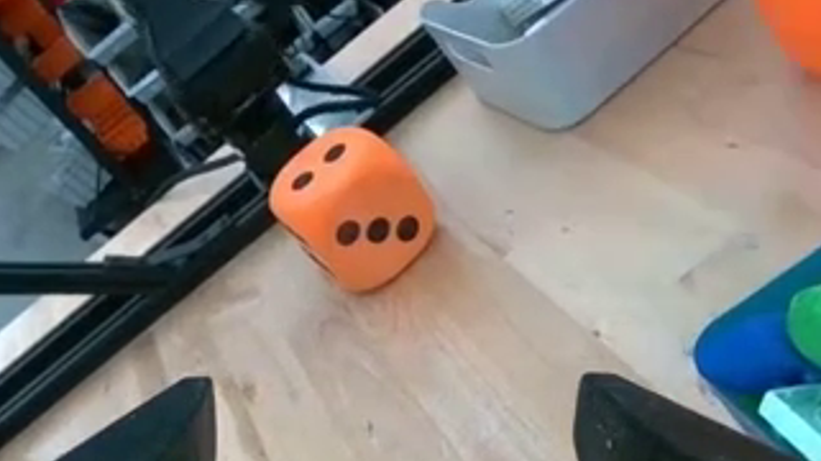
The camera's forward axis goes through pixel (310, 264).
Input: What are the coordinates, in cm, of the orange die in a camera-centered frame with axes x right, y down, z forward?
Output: (2.4, -4.1, 51.2)
